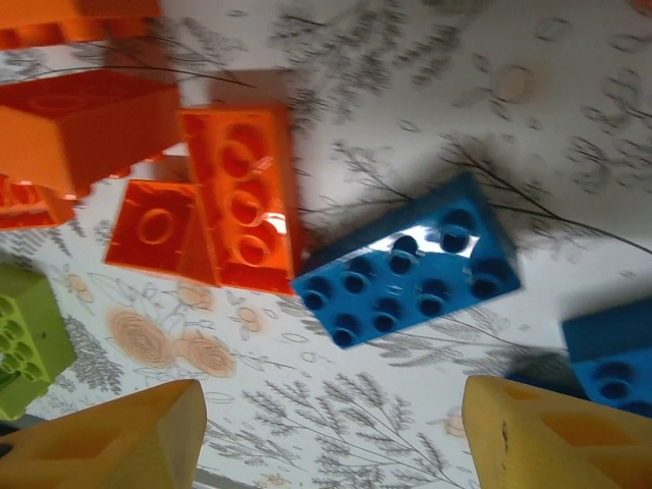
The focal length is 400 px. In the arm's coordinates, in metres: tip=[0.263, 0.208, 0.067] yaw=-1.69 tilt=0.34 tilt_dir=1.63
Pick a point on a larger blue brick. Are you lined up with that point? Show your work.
Larger blue brick: pixel (438, 257)
Where the gripper would land: (370, 306)
Gap right in the picture ≈ 0.018 m
Gap up in the picture ≈ 0.020 m
Picture right, in the arm's axes = (cos(yaw), sin(yaw)) = (cos(-1.69), sin(-1.69)) = (-0.119, -0.993)
Picture up, in the arm's axes = (-sin(yaw), cos(yaw)) = (0.993, -0.119)
Move = gap right · picture right + gap up · picture up = 0.018 · (-0.119, -0.993) + 0.020 · (0.993, -0.119) = (0.018, -0.020) m
New position = tip + move = (0.263, 0.208) + (0.018, -0.020) = (0.281, 0.188) m
Length of the move = √(0.018² + (-0.020)²) = 0.027 m
Lined up (within 0.02 m)? 0.027 ≥ 0.02, so no
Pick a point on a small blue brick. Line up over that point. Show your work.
Small blue brick: pixel (607, 341)
Where the gripper would land: (370, 306)
Gap right in the picture ≈ 0.067 m
Gap up in the picture ≈ -0.003 m
Picture right, in the arm's axes = (cos(yaw), sin(yaw)) = (cos(-1.69), sin(-1.69)) = (-0.119, -0.993)
Picture up, in the arm's axes = (-sin(yaw), cos(yaw)) = (0.993, -0.119)
Move = gap right · picture right + gap up · picture up = 0.067 · (-0.119, -0.993) + (-0.003) · (0.993, -0.119) = (-0.011, -0.066) m
New position = tip + move = (0.263, 0.208) + (-0.011, -0.066) = (0.252, 0.142) m
Length of the move = √((-0.011)² + (-0.066)²) = 0.067 m
Lined up to begin with (within 0.02 m)? 0.067 ≥ 0.02, so no
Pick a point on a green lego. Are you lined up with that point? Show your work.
Green lego: pixel (37, 350)
Where the gripper would land: (370, 306)
Gap right in the picture ≈ -0.180 m
Gap up in the picture ≈ -0.074 m
Picture right, in the arm's axes = (cos(yaw), sin(yaw)) = (cos(-1.69), sin(-1.69)) = (-0.119, -0.993)
Picture up, in the arm's axes = (-sin(yaw), cos(yaw)) = (0.993, -0.119)
Move = gap right · picture right + gap up · picture up = -0.180 · (-0.119, -0.993) + (-0.074) · (0.993, -0.119) = (-0.052, 0.188) m
New position = tip + move = (0.263, 0.208) + (-0.052, 0.188) = (0.211, 0.396) m
Length of the move = √((-0.052)² + 0.188²) = 0.195 m
Lined up (within 0.02 m)? 0.195 ≥ 0.02, so no
